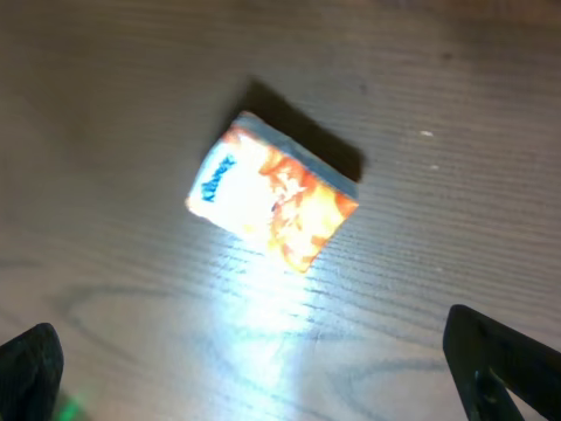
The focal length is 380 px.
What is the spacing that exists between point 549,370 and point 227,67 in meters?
0.177

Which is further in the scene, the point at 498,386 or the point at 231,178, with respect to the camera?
the point at 231,178

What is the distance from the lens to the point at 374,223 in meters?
0.216

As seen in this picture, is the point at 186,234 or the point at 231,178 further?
the point at 186,234

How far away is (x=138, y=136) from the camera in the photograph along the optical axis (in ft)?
0.700

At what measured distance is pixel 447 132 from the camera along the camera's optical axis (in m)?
0.194

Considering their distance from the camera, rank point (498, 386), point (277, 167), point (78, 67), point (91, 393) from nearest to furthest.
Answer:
point (498, 386)
point (277, 167)
point (78, 67)
point (91, 393)

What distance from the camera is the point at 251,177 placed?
18.4 cm

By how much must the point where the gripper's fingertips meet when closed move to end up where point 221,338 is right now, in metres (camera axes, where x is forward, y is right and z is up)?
(0.165, -0.031, -0.054)

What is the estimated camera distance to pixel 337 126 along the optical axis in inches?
7.82

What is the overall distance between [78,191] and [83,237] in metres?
0.034

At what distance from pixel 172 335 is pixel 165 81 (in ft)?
0.565

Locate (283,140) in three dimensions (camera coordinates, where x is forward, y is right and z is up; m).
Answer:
(0.189, 0.001, 0.034)

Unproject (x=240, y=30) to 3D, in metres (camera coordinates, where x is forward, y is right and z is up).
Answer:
(0.187, -0.020, 0.090)

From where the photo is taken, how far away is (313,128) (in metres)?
0.200

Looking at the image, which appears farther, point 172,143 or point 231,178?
point 172,143

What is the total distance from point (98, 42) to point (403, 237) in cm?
19.9

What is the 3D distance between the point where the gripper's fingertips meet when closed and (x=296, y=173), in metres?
0.102

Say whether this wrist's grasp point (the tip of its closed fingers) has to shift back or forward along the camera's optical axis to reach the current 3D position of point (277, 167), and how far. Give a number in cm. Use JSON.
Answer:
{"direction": "forward", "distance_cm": 8.7}

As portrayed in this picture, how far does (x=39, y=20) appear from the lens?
196 mm

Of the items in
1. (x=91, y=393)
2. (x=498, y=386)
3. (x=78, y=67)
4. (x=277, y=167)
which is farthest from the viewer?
(x=91, y=393)

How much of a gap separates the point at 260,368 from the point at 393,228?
13.5cm

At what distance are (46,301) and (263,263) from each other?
173 mm

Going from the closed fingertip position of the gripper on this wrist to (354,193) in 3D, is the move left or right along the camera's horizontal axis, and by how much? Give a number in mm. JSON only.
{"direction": "right", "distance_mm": 46}

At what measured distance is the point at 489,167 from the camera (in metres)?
0.197

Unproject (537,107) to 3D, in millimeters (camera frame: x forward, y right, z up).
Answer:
(185, 117, 48)

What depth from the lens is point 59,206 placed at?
0.238 meters
